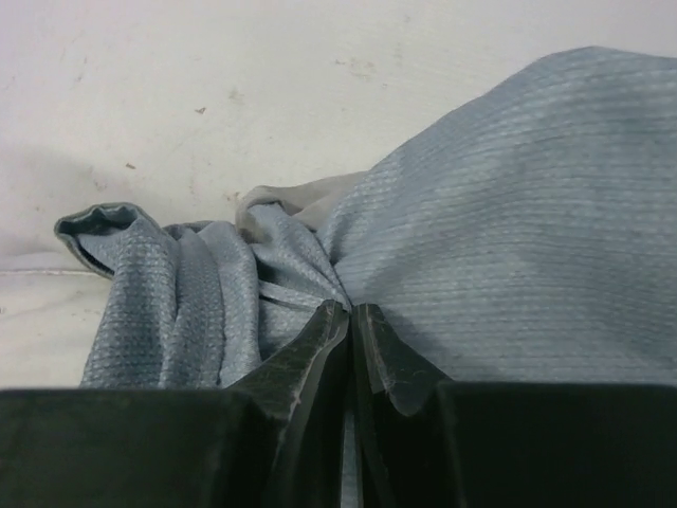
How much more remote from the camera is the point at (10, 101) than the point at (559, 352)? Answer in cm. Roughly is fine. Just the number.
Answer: 37
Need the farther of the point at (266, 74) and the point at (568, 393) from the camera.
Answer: point at (266, 74)
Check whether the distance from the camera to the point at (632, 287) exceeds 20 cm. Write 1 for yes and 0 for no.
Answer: 0
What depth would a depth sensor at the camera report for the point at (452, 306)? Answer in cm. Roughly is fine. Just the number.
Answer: 16
